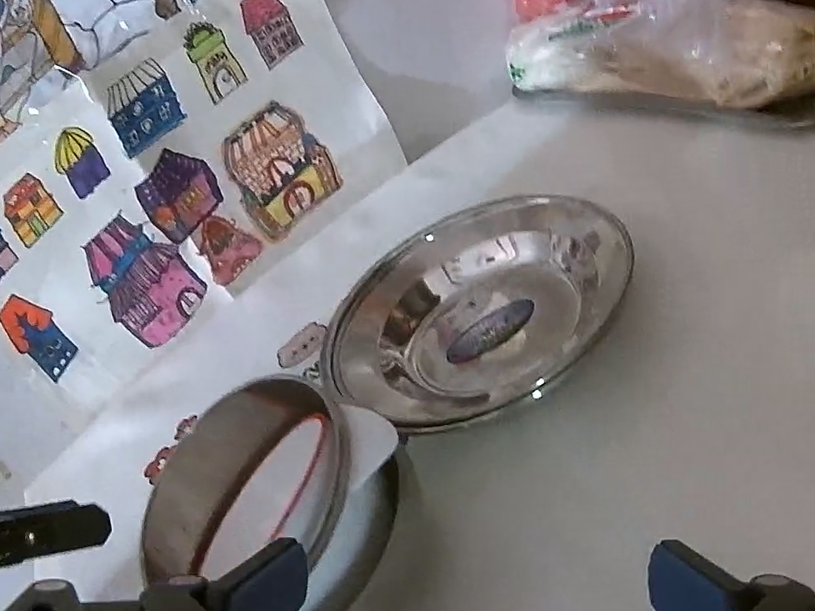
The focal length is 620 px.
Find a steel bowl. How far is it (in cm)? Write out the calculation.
Location: (487, 306)
Edge pixels: (322, 374), (632, 252)
Size in pixels = sqrt((632 - 322)^2 + (374 - 252)^2) = 333 px
True size: about 16.4 cm
Depth = focal length * true size / size in pixels = 620 * 16.4 / 333 = 30.5 cm
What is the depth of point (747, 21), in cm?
33.6
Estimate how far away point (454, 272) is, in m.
0.35
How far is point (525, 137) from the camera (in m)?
0.47
